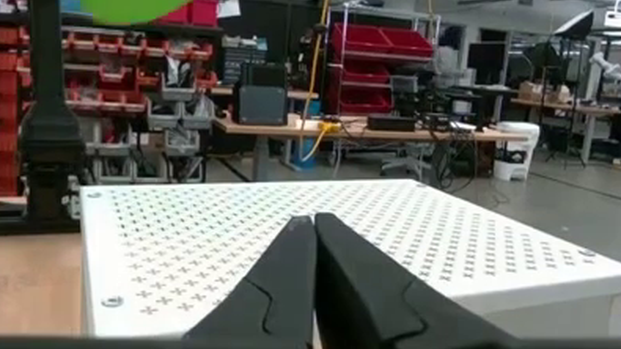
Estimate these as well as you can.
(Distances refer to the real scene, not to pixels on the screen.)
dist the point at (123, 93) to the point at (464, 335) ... 2.42 metres
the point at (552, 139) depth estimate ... 5.67 metres
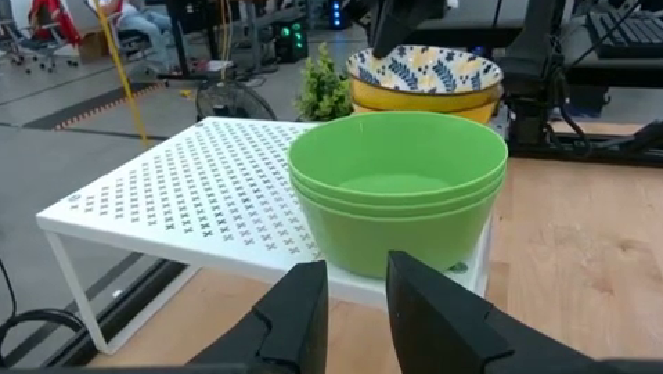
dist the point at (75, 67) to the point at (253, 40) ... 2.43 metres
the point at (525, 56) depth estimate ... 0.67 metres
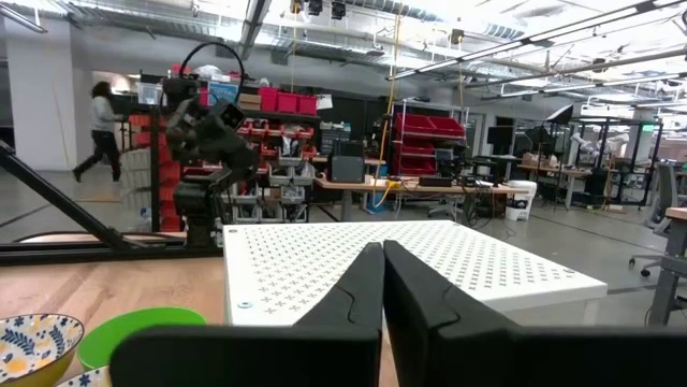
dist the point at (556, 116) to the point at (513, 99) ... 0.67 metres
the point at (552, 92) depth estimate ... 5.28 metres
